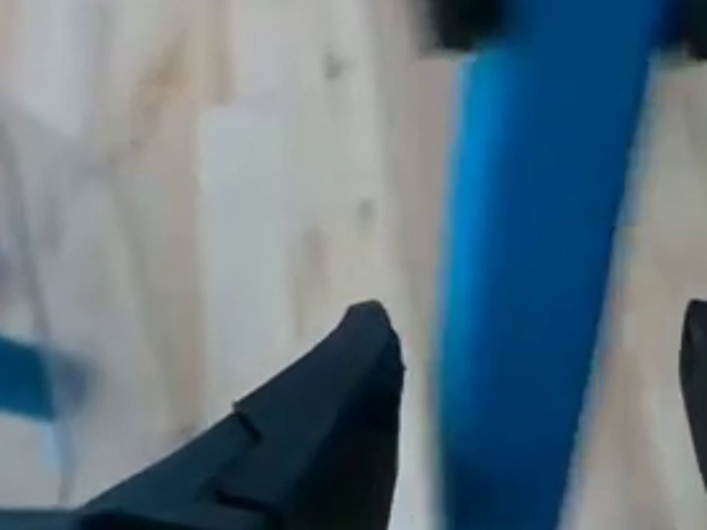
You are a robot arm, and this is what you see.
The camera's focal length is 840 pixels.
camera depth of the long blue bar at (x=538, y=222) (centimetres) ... 7.4
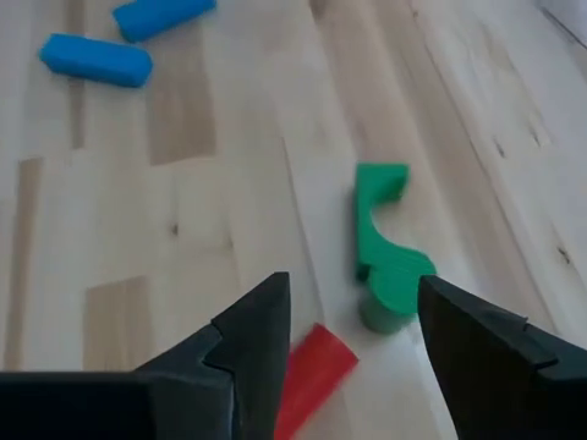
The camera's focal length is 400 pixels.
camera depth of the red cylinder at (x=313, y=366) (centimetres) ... 18.5
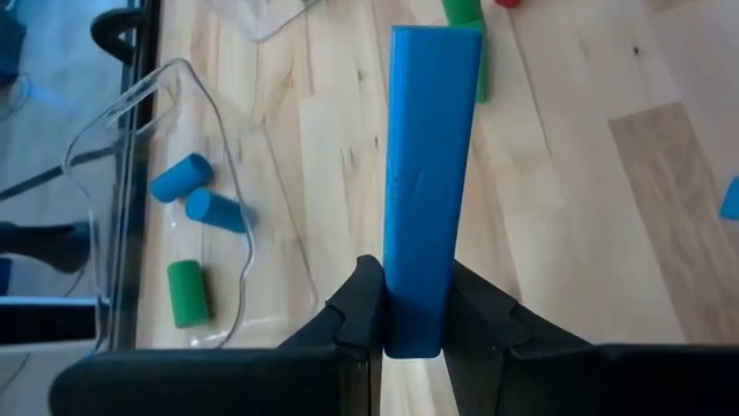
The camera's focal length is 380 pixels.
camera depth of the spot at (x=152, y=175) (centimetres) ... 46.6
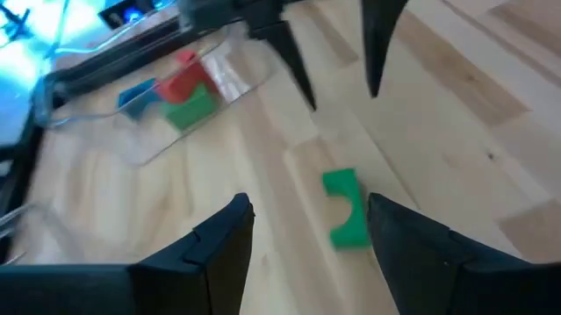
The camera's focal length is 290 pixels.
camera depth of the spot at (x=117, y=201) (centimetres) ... 34.2
